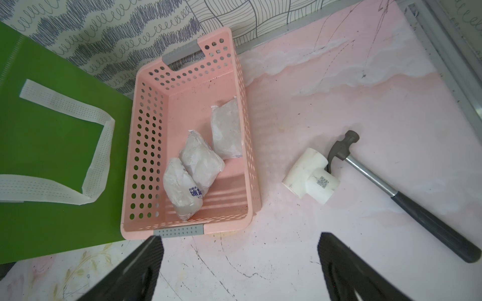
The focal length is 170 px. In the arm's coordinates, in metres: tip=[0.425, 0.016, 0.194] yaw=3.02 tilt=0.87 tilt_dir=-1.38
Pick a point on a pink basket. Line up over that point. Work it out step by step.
Pink basket: pixel (174, 96)
Going straight down, the gripper lands at: (280, 225)
Error right in the image: about -0.230 m
Error up in the image: about 0.261 m
Image right, in the arm's axes = (cos(yaw), sin(yaw)) = (cos(3.02), sin(3.02)) = (-0.993, 0.121)
Image up, in the arm's axes = (-sin(yaw), cos(yaw)) = (-0.121, -0.993)
Move = error right * image right + error up * image up = -0.230 * (-0.993, 0.121) + 0.261 * (-0.121, -0.993) = (0.197, -0.287) m
Goal = tip + move = (0.425, 0.016) + (0.197, -0.287) = (0.622, -0.271) m
Distance to move = sqrt(0.197^2 + (-0.287)^2) = 0.348 m
Lined up before moving (within 0.02 m)? 0.348 >= 0.02, so no
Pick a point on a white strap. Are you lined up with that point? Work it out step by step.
White strap: pixel (39, 192)
Going straight down, the gripper lands at: (280, 225)
Error right in the image: about -0.245 m
Error up in the image: about 0.034 m
Image right, in the arm's axes = (cos(yaw), sin(yaw)) = (cos(3.02), sin(3.02)) = (-0.993, 0.121)
Image up, in the arm's axes = (-sin(yaw), cos(yaw)) = (-0.121, -0.993)
Move = error right * image right + error up * image up = -0.245 * (-0.993, 0.121) + 0.034 * (-0.121, -0.993) = (0.239, -0.063) m
Goal = tip + move = (0.425, 0.016) + (0.239, -0.063) = (0.664, -0.047) m
Distance to move = sqrt(0.239^2 + (-0.063)^2) = 0.247 m
Lined up (within 0.02 m)? 0.247 >= 0.02, so no
